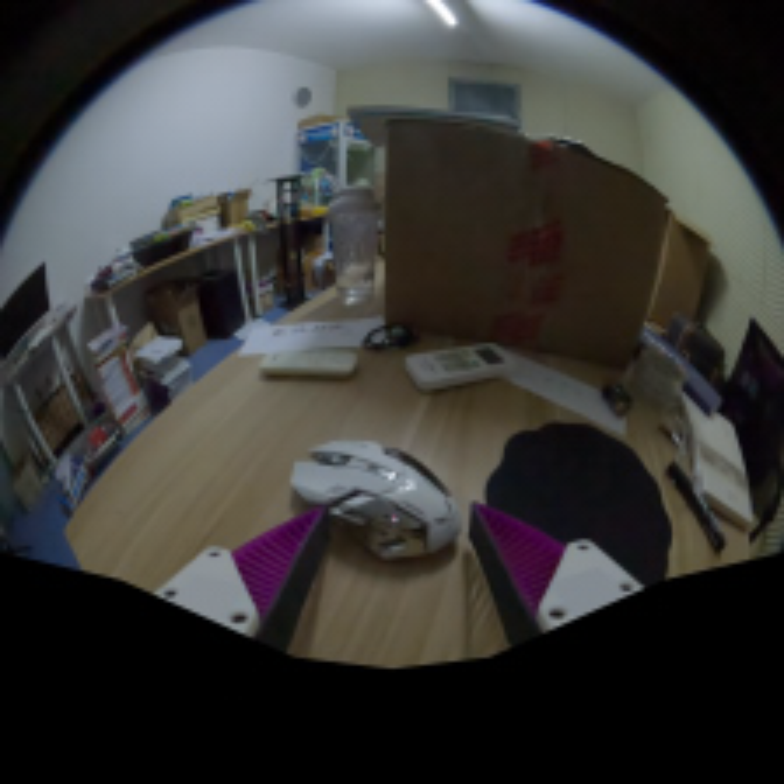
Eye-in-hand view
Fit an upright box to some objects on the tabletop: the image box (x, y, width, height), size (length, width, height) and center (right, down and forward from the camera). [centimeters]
1. white computer mouse: [290, 441, 172, 119]; [11.2, 5.6, 5.0]; [-1.1, 7.4, 19.3] cm

